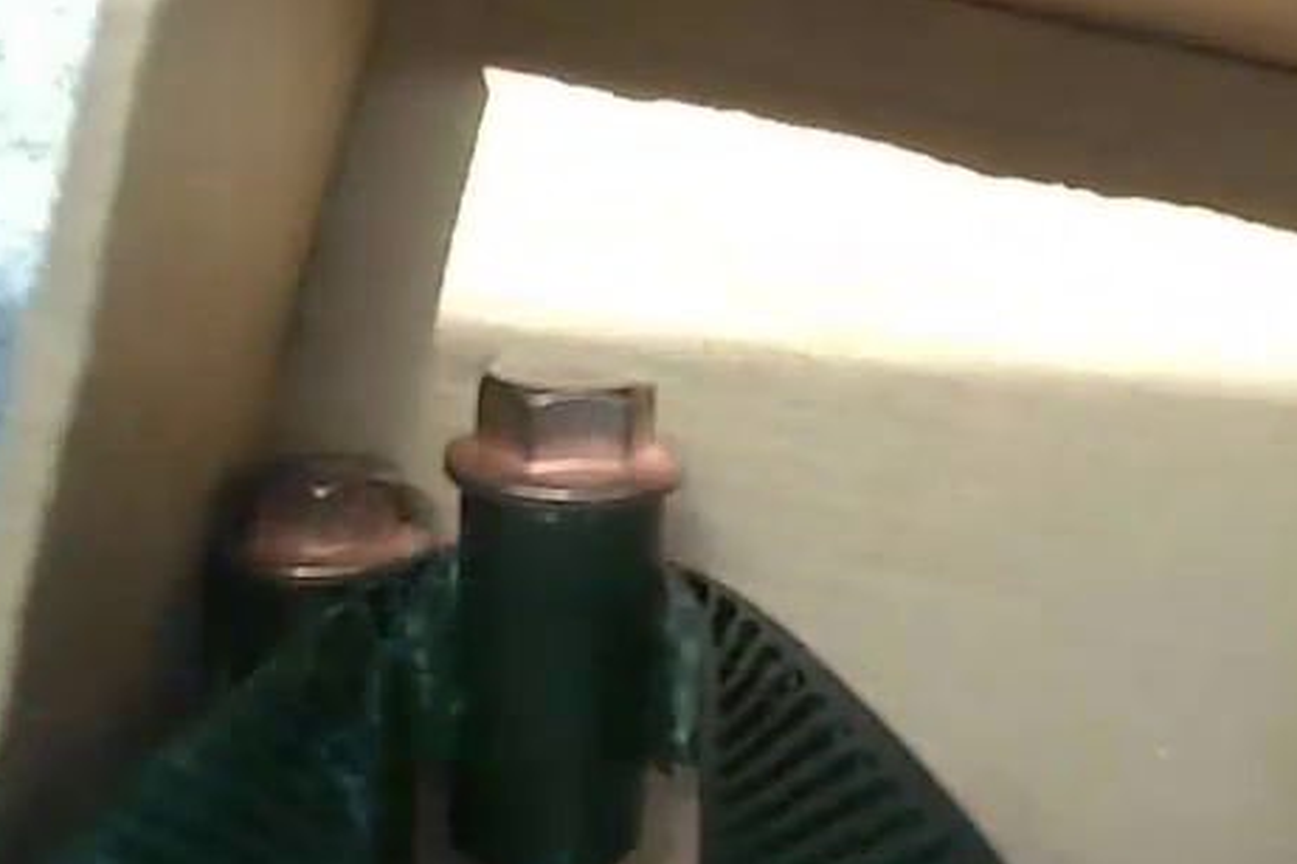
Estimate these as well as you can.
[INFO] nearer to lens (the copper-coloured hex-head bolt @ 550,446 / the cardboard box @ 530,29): the copper-coloured hex-head bolt
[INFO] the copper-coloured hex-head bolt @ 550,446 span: 0.018 meters
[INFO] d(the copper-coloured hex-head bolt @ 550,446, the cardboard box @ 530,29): 0.049 meters
